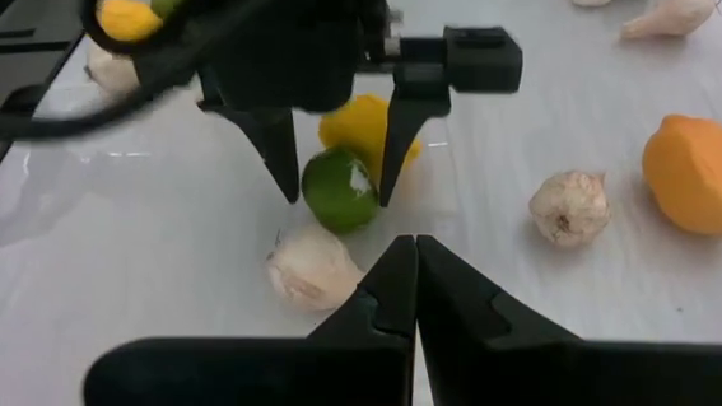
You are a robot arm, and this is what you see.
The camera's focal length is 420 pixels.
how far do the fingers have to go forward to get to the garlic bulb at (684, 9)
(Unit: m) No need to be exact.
about 0.26 m
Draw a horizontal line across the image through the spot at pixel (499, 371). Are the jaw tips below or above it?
above
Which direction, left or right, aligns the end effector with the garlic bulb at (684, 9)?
right
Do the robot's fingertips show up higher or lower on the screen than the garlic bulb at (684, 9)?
lower
